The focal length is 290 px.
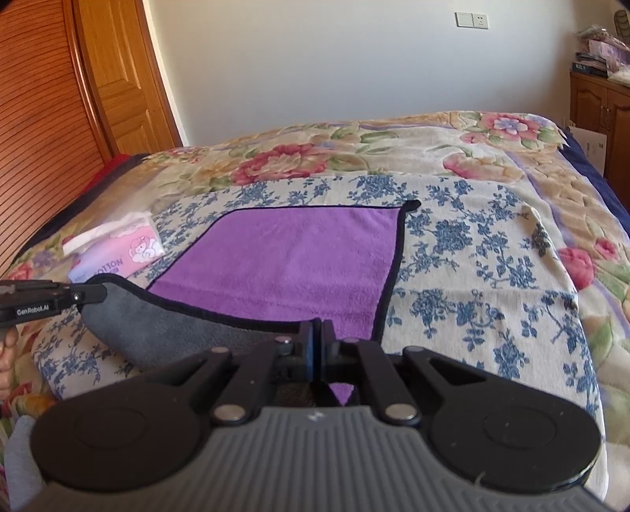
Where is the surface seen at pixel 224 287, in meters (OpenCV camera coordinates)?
(-0.100, 0.032, 0.306)

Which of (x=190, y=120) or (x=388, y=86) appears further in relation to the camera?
(x=190, y=120)

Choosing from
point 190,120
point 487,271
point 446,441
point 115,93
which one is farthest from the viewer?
point 190,120

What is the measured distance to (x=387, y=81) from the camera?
1.32 meters

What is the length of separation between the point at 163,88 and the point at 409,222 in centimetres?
204.6

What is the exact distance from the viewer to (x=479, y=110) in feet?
4.09

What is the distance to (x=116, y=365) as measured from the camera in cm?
23.6

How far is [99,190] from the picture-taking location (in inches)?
29.45

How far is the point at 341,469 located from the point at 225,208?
0.50 m

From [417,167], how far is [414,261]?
30.8 centimetres

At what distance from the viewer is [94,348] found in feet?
0.85

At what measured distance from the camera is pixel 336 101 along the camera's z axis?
4.827 feet

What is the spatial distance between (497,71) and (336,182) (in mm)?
1384

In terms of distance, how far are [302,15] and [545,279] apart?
1660 mm

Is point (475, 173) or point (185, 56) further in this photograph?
point (185, 56)

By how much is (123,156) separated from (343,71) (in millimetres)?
1175

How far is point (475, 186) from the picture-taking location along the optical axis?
394 millimetres

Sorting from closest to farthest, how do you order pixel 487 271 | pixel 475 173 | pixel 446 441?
pixel 446 441 < pixel 487 271 < pixel 475 173

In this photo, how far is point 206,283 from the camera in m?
0.32

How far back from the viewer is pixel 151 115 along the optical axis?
1541 millimetres

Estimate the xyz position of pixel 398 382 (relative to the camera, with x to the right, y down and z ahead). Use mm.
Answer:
(21, 32, 67)

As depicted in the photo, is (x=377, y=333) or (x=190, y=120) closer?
(x=377, y=333)

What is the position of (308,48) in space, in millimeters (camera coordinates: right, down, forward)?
(-44, -1148, 1298)
